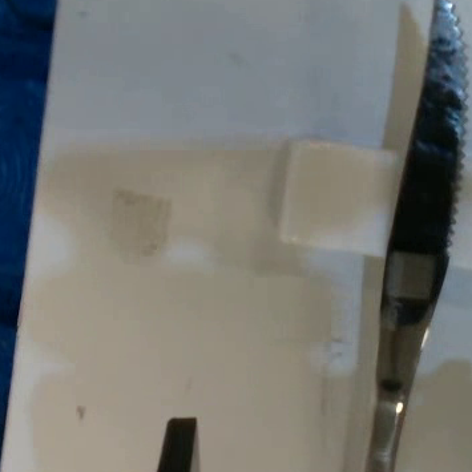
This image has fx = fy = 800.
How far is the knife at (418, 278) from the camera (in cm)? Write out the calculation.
True span: about 1.7 cm
Endpoints: (385, 272), (442, 283)
Span in the image = sqrt((442 - 385)^2 + (283 - 272)^2) = 58 px
Distance = focal length * true span / span in the image = 800 * 1.7 / 58 = 23.4 cm
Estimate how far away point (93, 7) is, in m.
0.253
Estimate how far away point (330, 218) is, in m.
0.240
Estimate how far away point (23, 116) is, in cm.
46.6
